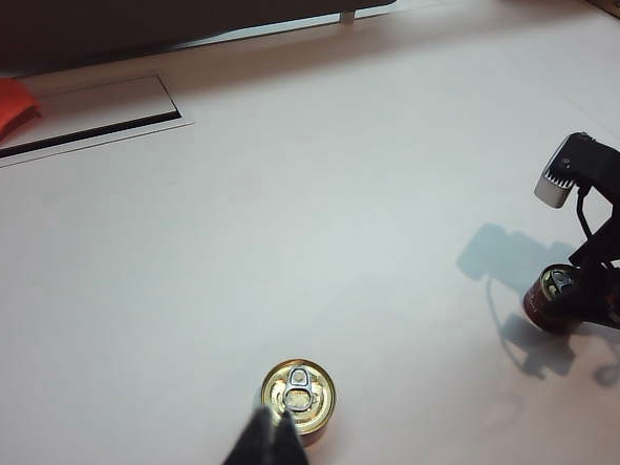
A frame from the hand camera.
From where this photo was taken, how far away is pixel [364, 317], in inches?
16.7 in
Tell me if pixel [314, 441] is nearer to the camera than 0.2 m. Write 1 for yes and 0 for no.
0
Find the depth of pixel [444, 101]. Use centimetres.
65.0 cm
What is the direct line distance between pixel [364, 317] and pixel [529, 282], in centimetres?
17.5 cm
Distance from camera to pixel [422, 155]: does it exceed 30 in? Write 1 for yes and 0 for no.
0
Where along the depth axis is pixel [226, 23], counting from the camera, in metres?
0.654 m
